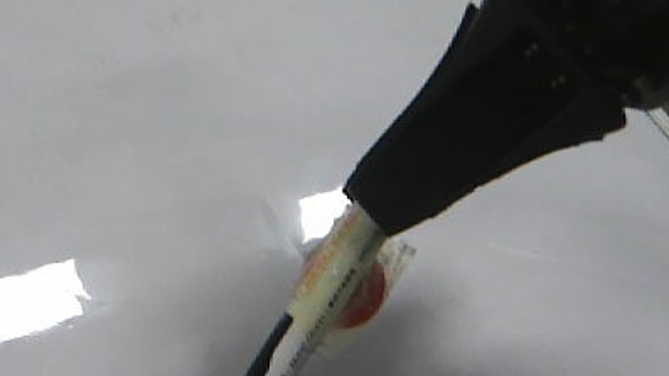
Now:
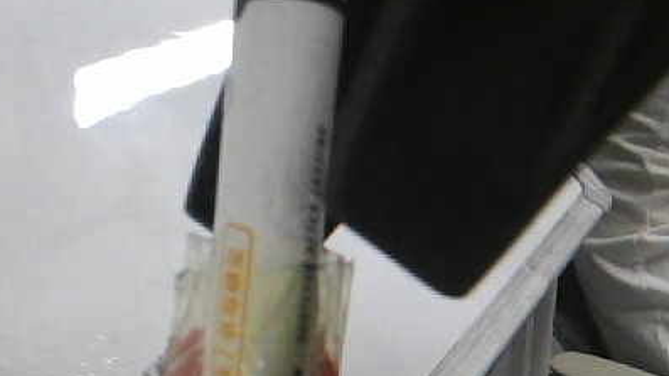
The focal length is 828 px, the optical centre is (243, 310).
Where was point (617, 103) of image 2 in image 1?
moved
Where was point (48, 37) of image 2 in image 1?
hidden
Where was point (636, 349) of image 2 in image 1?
out of view
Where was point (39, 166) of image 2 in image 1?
hidden
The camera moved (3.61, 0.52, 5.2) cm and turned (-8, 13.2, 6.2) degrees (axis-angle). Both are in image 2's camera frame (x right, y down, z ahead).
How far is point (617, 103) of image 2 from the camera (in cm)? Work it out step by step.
Match in image 1: it moved, so can't triangulate
Depth ≈ 8.9 cm
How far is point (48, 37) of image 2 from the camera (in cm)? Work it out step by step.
Match in image 1: hidden, so can't triangulate
Depth ≈ 33.0 cm
